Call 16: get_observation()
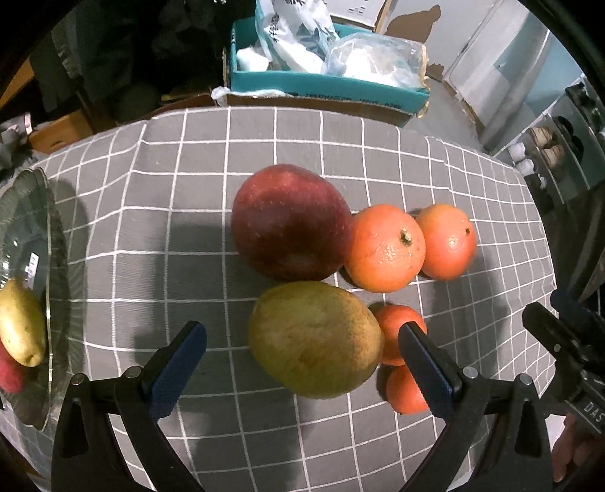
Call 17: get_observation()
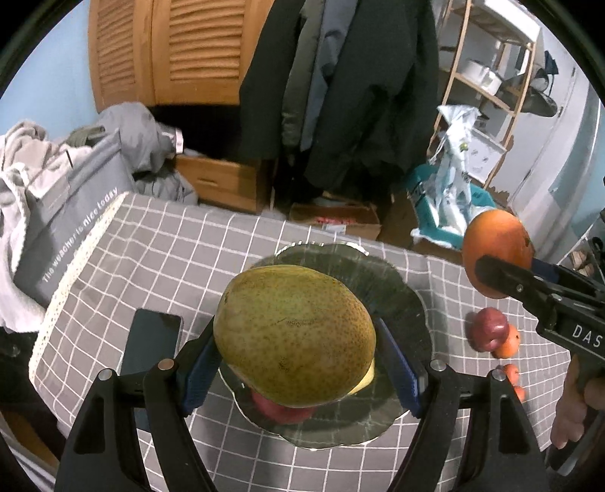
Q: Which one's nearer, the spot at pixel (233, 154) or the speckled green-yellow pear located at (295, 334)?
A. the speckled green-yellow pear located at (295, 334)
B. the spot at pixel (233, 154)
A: A. the speckled green-yellow pear located at (295, 334)
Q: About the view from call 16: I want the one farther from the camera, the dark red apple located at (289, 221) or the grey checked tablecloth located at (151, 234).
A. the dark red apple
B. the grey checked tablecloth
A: B. the grey checked tablecloth
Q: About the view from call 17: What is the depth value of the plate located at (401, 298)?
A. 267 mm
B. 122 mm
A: A. 267 mm
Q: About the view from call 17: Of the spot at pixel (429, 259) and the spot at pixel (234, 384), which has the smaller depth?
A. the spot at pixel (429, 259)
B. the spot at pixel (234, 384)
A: B. the spot at pixel (234, 384)
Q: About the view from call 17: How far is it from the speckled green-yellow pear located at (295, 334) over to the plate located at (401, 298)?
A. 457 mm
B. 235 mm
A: B. 235 mm
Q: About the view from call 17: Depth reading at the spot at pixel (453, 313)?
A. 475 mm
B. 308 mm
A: B. 308 mm
